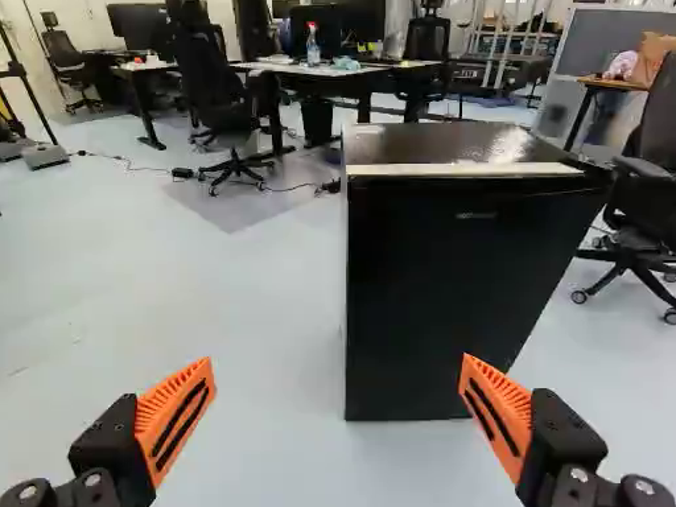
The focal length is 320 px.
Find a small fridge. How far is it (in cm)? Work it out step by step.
Pixel: (458, 283)
Opposite edges: (347, 271), (566, 270)
Apparent size = √((566 − 347)² + (271 − 270)²) = 219 px
Actual size ≈ 45.9 cm
Depth = focal length × actual size / apparent size = 320 × 45.9 / 219 = 67.1 cm
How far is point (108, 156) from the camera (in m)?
3.244
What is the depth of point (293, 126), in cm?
404.0
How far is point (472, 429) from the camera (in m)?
1.009
